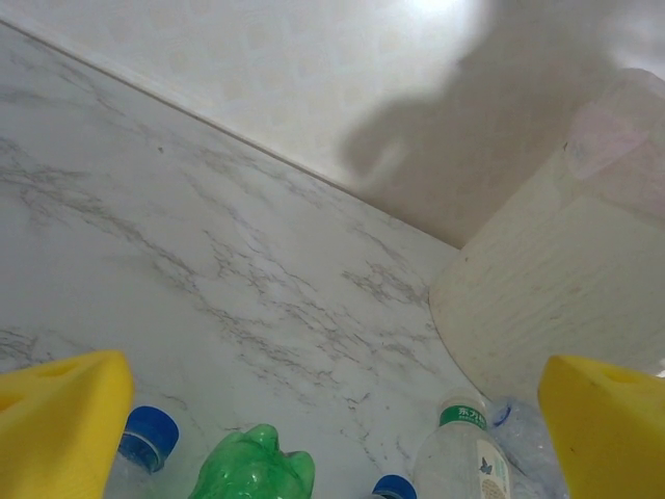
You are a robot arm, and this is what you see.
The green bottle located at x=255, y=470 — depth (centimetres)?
20.9cm.
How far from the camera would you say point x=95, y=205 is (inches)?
12.8in.
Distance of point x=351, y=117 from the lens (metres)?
0.514m.
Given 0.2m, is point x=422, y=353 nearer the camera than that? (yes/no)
No.
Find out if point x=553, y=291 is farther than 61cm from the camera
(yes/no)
No.
